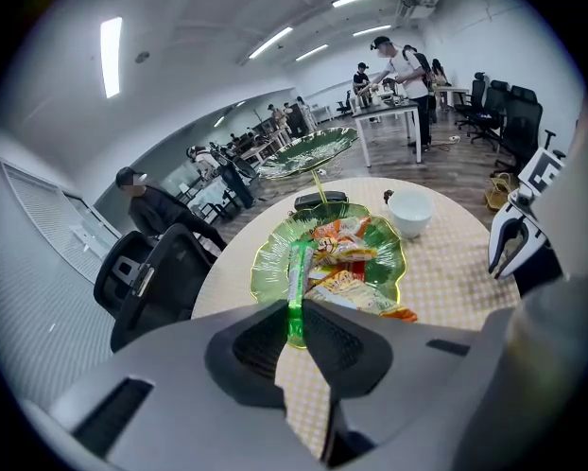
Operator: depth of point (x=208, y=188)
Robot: approx. 84.2 in
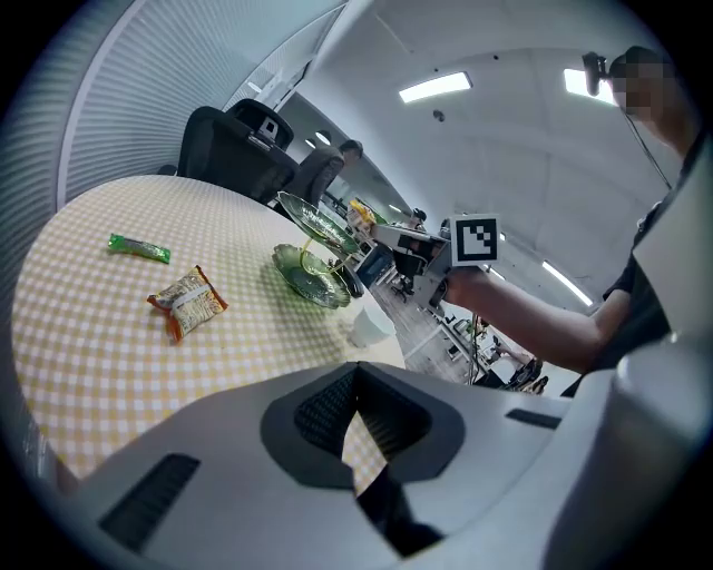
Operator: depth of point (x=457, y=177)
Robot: approx. 126.8 in
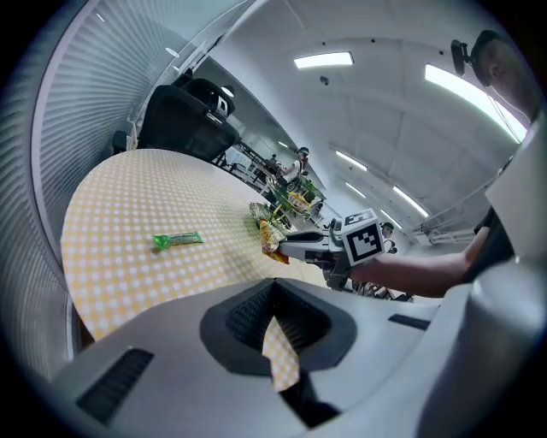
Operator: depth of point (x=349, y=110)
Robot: approx. 100.7 in
